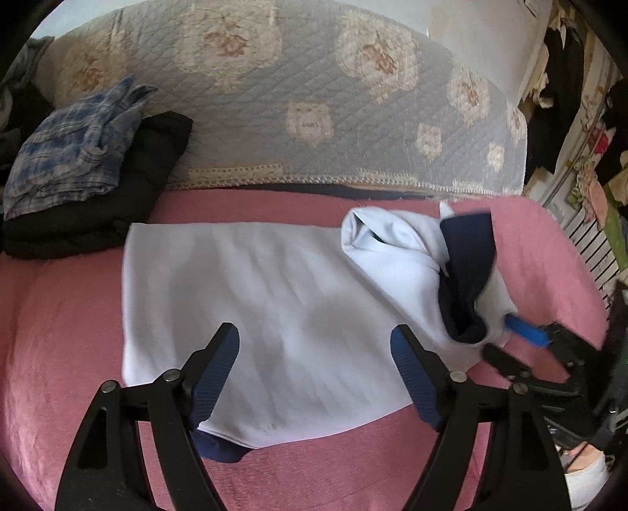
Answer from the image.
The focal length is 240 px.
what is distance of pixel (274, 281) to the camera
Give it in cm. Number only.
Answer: 18.2
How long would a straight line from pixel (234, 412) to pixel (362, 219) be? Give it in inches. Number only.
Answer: 7.5
